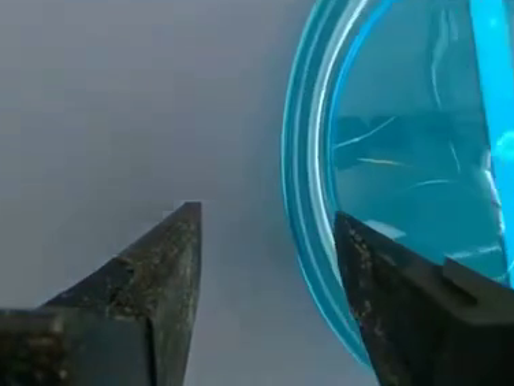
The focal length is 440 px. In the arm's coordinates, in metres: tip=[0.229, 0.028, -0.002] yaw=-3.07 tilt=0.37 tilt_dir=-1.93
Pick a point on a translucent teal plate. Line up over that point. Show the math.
Translucent teal plate: pixel (477, 127)
Where the gripper would land: (255, 212)
Error right in the image: about 0.066 m
Error up in the image: about 0.022 m
Image right, in the arm's axes = (cos(yaw), sin(yaw)) = (cos(-3.07), sin(-3.07)) = (-0.997, -0.072)
Image up, in the arm's axes = (-sin(yaw), cos(yaw)) = (0.072, -0.997)
Move = error right * image right + error up * image up = 0.066 * (-0.997, -0.072) + 0.022 * (0.072, -0.997) = (-0.064, -0.027) m
Target = tip + move = (0.229, 0.028) + (-0.064, -0.027) = (0.165, 0.001) m
Distance to move = sqrt((-0.064)^2 + (-0.027)^2) = 0.069 m
Lined up to begin with (within 0.02 m)? 0.069 >= 0.02, so no
